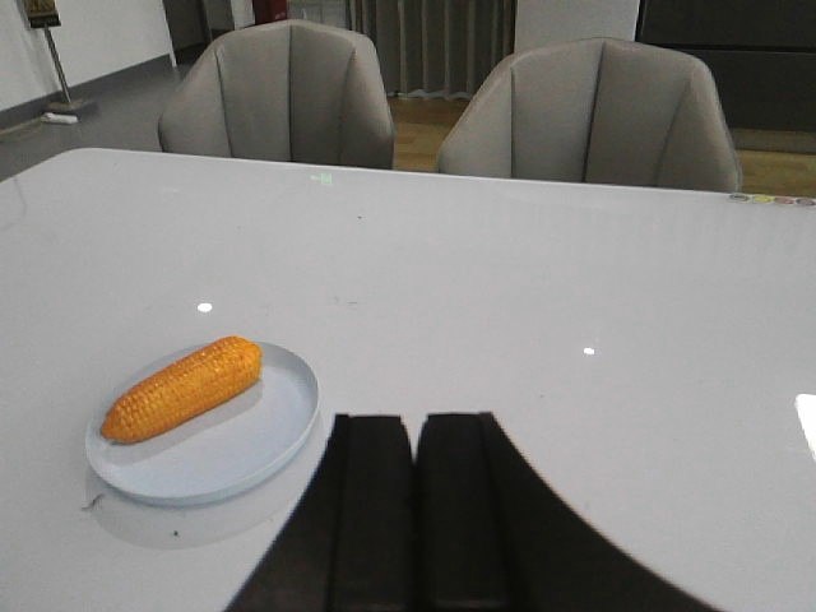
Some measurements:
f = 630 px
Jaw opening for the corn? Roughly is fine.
Approximately 48 millimeters.
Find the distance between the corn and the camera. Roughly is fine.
The depth is 531 millimeters.
